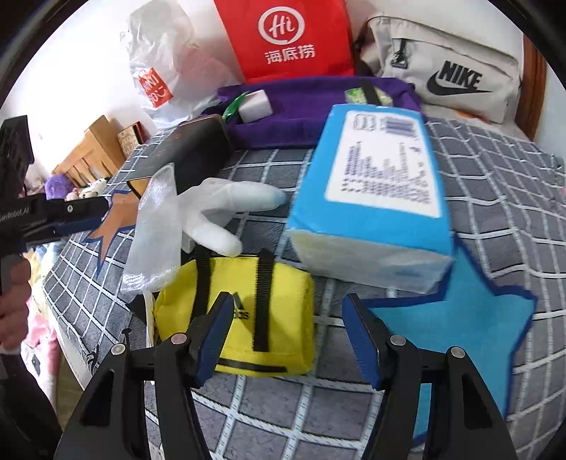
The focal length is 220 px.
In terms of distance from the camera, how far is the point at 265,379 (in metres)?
0.12

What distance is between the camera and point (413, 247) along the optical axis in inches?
3.50

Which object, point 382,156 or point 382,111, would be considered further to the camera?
point 382,111

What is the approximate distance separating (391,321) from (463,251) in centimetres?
8.6

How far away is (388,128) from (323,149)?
0.192 ft

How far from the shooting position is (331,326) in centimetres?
12.6

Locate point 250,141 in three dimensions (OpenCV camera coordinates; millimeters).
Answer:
(-46, -124, 251)

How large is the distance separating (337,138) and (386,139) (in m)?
0.04

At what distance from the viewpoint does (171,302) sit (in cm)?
13.2

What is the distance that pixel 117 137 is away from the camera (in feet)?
2.14

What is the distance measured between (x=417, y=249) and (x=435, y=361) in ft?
0.17

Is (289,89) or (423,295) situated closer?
(423,295)

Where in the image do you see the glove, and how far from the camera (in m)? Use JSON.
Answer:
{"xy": [226, 208], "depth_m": 0.161}

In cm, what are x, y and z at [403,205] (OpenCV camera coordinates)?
(5.9, -1.8, 10.0)

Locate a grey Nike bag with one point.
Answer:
[445, 67]

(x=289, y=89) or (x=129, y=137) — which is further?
(x=129, y=137)

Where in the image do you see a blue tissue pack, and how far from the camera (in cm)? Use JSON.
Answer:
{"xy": [375, 191], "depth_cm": 10.8}

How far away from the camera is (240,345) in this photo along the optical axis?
114mm

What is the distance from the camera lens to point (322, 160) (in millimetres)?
132

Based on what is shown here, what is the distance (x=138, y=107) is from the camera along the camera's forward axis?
559 millimetres
